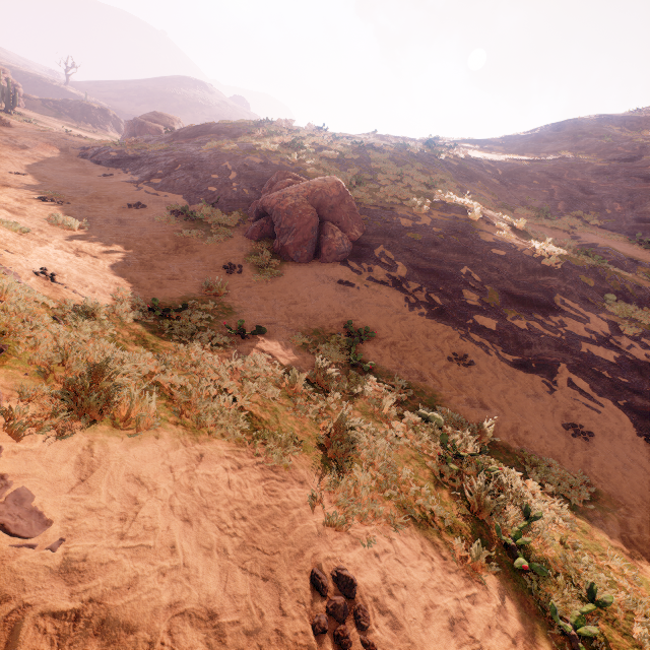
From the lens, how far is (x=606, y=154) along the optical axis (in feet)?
76.6

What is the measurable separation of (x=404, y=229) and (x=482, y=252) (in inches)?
118

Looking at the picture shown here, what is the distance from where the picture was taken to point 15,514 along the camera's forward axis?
2.10 metres

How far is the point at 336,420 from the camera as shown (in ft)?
15.5

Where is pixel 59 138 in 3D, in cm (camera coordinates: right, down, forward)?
(-1710, -1200, 2092)

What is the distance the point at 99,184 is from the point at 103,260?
941cm

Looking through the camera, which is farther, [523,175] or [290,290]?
[523,175]

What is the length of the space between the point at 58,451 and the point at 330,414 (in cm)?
345

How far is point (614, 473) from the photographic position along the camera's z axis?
20.2ft

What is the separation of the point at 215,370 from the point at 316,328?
3376 millimetres

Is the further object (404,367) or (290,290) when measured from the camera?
(290,290)

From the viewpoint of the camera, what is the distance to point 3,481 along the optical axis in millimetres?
2211

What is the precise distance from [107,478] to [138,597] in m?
0.96

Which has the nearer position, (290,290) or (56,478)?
(56,478)

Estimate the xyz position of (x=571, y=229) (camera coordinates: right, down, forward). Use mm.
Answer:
(12504, -4873, 16500)

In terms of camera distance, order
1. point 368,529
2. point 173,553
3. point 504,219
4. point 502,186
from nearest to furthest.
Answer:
point 173,553 < point 368,529 < point 504,219 < point 502,186

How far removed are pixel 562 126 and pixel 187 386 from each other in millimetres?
38152

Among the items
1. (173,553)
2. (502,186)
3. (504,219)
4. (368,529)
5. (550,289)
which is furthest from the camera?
(502,186)

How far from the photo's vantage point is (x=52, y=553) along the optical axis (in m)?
2.02

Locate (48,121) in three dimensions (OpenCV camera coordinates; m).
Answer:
(-31.37, -23.08, 36.84)

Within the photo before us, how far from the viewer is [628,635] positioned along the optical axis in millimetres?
3408

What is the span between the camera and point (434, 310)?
32.6 ft

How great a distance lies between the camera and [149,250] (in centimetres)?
942
